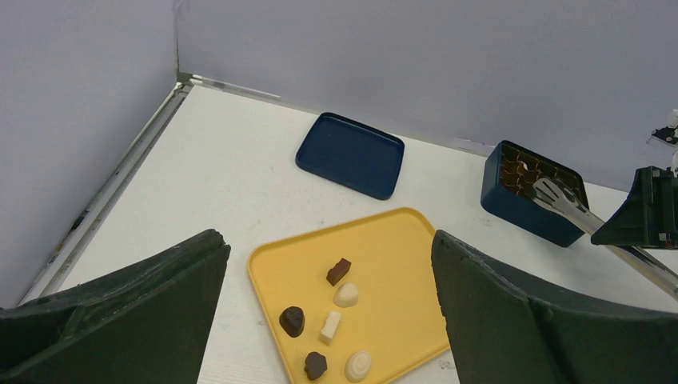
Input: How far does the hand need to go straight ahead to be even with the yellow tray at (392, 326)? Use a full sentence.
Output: The along-axis distance from the fingertips to the yellow tray at (392, 326) works out to 73 millimeters.
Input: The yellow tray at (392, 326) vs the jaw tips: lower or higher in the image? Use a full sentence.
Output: In the image, the yellow tray at (392, 326) appears lower than the jaw tips.
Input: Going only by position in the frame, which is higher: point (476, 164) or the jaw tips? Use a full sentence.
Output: In the frame, point (476, 164) appears higher than the jaw tips.
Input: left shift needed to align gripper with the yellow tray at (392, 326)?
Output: No
